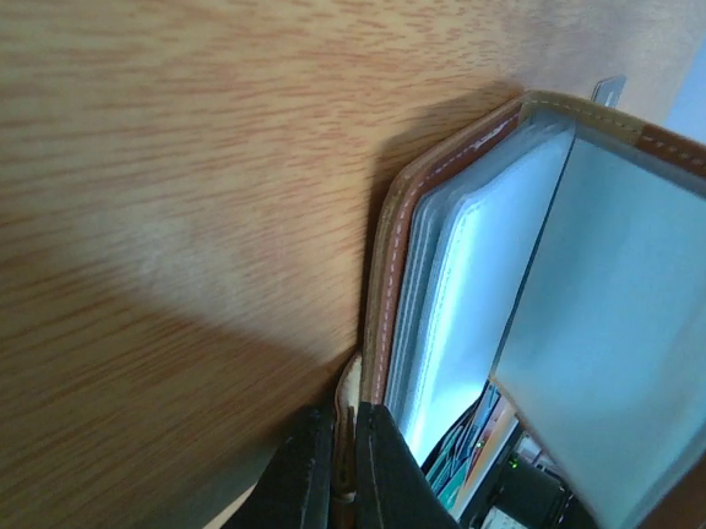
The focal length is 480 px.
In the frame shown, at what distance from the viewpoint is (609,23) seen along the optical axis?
6.58 inches

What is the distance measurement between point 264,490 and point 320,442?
1.8cm

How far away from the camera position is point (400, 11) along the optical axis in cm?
6.7

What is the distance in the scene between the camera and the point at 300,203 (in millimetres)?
66

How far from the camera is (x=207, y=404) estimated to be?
67 mm

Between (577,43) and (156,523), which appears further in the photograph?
(577,43)

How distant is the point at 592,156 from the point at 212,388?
97 mm

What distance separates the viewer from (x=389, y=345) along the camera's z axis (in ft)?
0.32

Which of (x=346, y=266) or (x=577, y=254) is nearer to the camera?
(x=346, y=266)

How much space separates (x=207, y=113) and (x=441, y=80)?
0.05 meters

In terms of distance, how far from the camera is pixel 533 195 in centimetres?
11.1

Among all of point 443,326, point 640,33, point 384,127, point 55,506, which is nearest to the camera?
point 55,506

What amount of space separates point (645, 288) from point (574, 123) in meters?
0.04

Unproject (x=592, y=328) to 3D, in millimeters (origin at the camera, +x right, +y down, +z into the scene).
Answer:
(61, 16, 124)

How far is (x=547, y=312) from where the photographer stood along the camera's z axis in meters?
0.14

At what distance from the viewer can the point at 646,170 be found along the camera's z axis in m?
0.10

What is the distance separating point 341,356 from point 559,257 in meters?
0.07

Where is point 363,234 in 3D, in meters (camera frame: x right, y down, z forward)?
(0.002, -0.005, 0.084)

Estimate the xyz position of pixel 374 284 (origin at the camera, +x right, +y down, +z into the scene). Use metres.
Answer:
(0.004, 0.004, 0.090)

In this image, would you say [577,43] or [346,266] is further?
[577,43]

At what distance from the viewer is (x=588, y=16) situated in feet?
0.47

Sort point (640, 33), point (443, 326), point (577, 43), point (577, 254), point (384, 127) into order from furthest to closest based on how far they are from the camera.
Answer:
point (640, 33), point (577, 43), point (577, 254), point (443, 326), point (384, 127)
